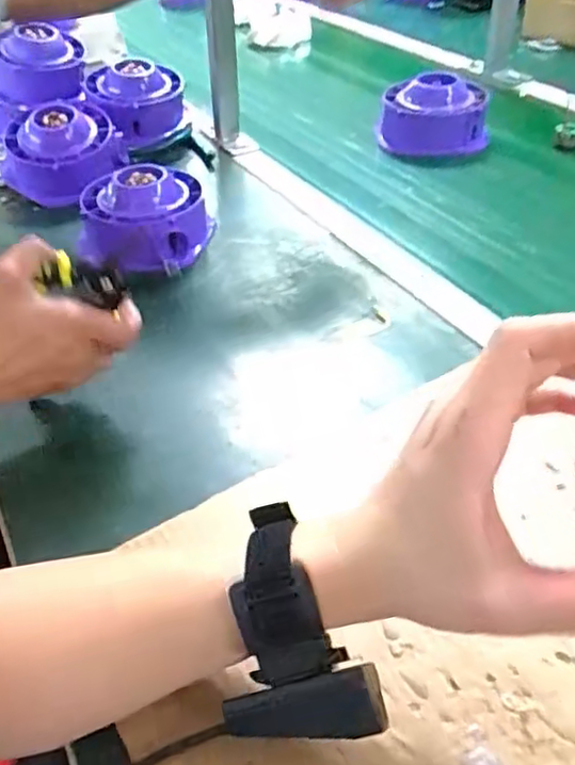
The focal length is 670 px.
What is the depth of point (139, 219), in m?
0.654
